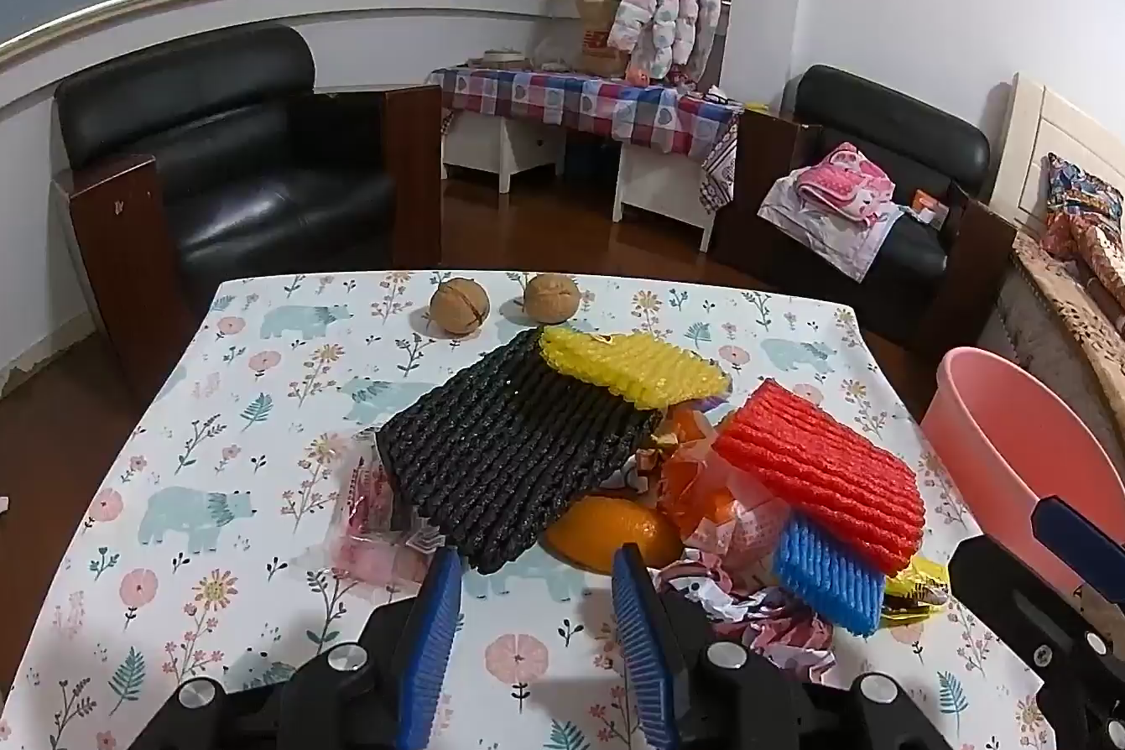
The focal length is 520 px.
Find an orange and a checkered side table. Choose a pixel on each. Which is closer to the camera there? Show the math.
Orange: at (611, 530), depth ≈ 20.2 cm
Checkered side table: at (595, 106), depth ≈ 151.1 cm
Compare the depths: 20.2 < 151.1
Closer: orange
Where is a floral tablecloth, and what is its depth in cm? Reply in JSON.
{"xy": [209, 534], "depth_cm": 20.1}
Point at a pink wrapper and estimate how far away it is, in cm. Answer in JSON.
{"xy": [377, 534], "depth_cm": 20.7}
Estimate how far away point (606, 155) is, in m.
2.073
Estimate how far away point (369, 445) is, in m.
0.250
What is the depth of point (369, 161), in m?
1.074
